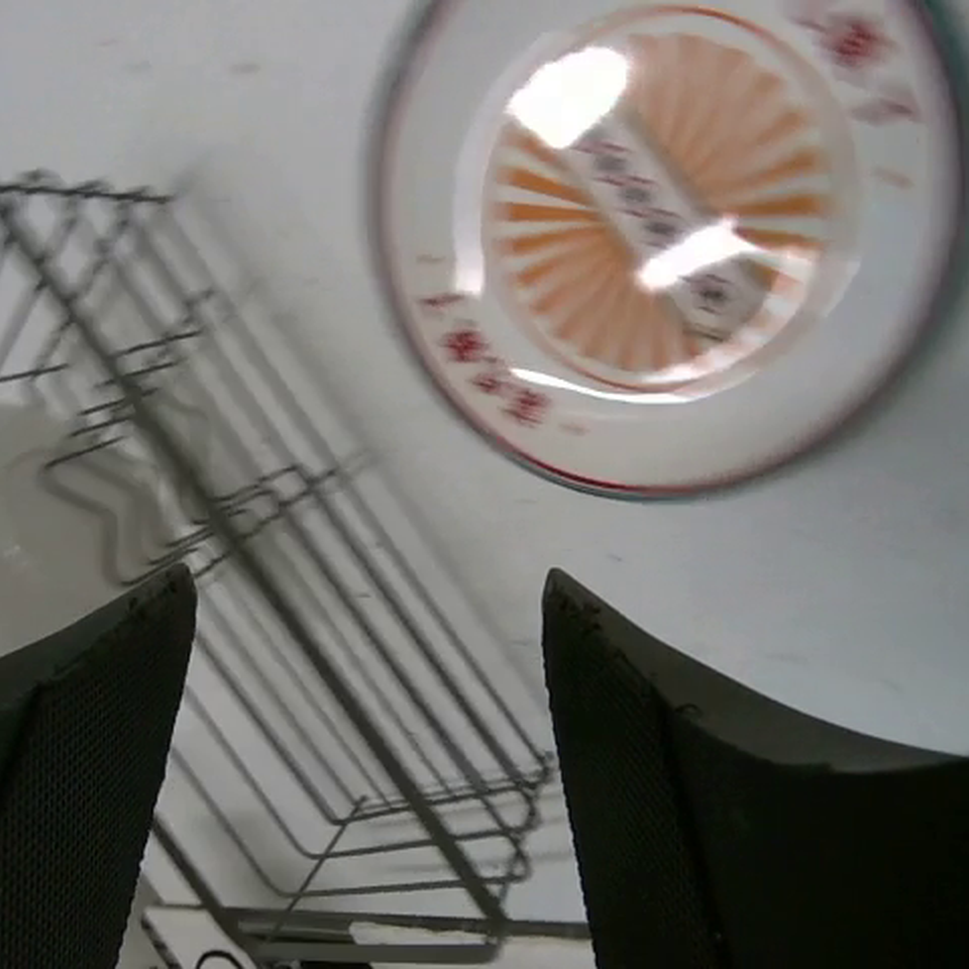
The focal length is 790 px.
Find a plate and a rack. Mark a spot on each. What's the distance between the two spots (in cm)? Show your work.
Plate: pixel (667, 223), depth ~ 26.9 cm
Rack: pixel (281, 515), depth ~ 46.0 cm
Gap in the image plane ~ 19.1 cm
Depth gap = 46.0 - 26.9 = 19.1 cm
Straight-line distance = sqrt(gap in the image plane**2 + depth gap**2) = sqrt(19.1**2 + 19.1**2) = 27.0 cm
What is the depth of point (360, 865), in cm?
58.8
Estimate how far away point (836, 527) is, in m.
0.285
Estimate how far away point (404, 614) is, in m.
0.438
